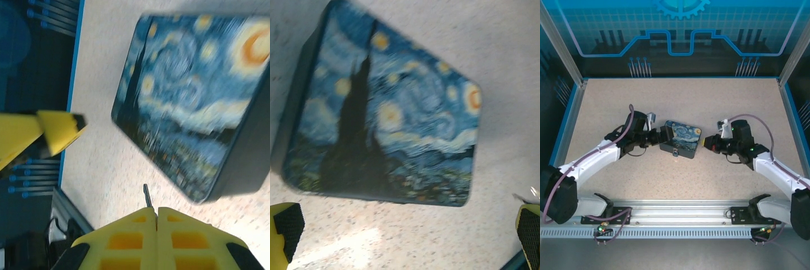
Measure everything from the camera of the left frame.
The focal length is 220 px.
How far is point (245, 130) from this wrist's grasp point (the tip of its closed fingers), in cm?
8.1

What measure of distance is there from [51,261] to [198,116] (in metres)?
0.437

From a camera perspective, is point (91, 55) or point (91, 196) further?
point (91, 55)

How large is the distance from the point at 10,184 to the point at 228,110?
2.438 ft

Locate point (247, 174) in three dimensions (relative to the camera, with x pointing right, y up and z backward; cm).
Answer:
(8.5, -3.0, -16.0)

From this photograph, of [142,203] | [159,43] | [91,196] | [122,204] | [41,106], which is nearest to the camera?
[159,43]

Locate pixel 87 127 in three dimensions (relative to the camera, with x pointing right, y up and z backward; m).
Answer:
(-0.115, 0.019, -0.556)

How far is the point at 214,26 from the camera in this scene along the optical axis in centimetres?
15.2

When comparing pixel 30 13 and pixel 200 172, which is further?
pixel 30 13

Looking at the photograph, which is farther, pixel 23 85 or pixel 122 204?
pixel 23 85

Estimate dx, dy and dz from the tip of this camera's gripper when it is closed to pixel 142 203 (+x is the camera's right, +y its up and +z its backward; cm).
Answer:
(0.2, -6.9, -24.4)

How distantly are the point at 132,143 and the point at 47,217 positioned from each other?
682mm

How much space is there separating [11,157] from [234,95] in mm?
163

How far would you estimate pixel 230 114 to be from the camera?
0.134 meters

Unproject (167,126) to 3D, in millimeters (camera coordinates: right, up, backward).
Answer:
(28, 7, -185)

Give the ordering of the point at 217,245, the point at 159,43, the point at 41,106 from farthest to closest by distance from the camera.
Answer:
the point at 41,106 > the point at 159,43 > the point at 217,245

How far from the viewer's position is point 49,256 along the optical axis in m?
0.443

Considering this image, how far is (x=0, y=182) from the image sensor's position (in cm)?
69.4

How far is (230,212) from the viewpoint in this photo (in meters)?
0.208

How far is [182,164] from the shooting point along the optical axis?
0.548ft

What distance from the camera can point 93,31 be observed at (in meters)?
0.590

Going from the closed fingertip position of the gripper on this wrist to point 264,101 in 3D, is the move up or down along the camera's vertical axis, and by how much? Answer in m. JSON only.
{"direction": "up", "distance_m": 0.056}

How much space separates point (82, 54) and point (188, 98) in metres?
0.552

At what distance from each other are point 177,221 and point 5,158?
0.138 m

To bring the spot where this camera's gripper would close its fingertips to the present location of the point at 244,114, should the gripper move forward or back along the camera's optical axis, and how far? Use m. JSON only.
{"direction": "forward", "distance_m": 0.035}

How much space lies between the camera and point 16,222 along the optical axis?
2.395ft

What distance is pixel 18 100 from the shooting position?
697 millimetres
